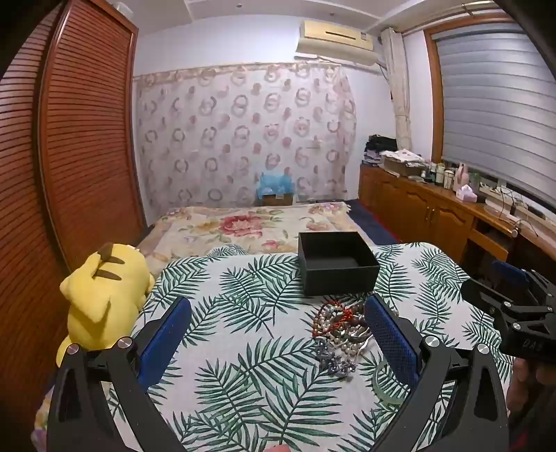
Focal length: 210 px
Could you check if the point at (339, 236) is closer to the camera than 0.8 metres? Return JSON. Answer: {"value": true}
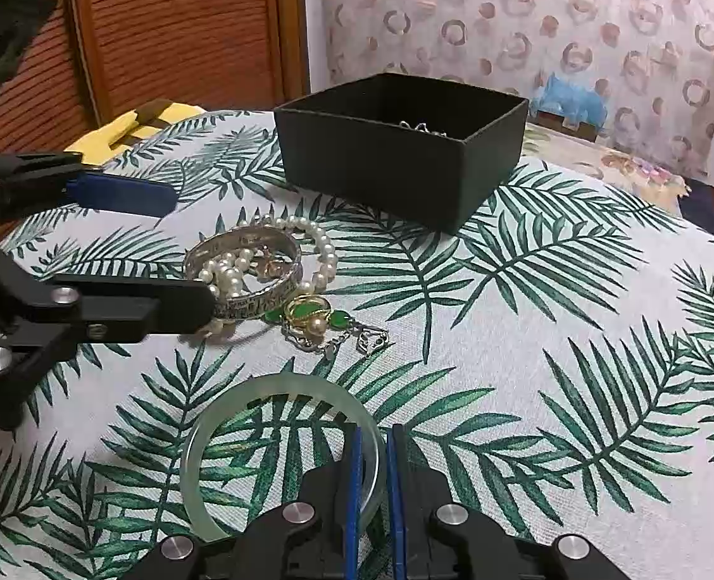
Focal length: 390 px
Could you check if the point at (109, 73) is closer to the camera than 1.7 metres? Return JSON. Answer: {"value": true}
